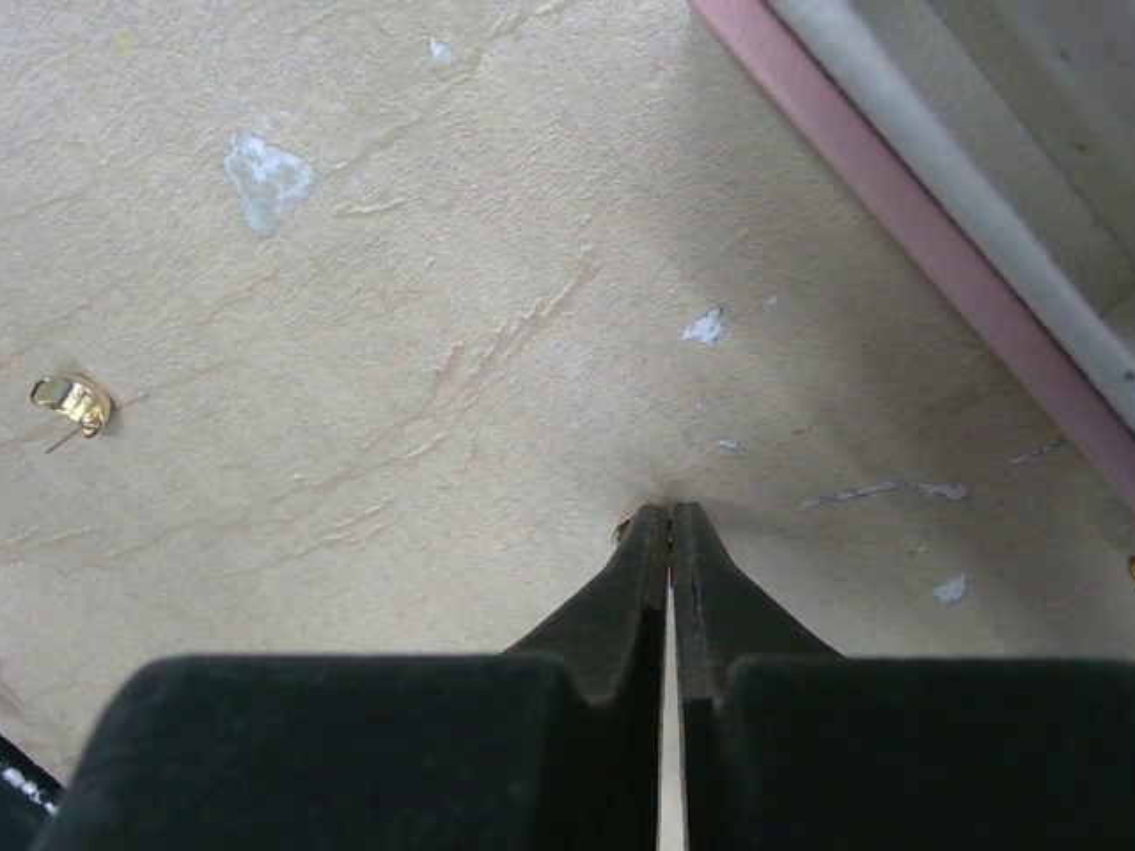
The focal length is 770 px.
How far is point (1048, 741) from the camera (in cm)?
3.2
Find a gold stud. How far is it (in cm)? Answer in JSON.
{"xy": [70, 394], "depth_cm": 16.2}
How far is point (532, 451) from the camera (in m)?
0.154
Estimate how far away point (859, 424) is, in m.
0.142
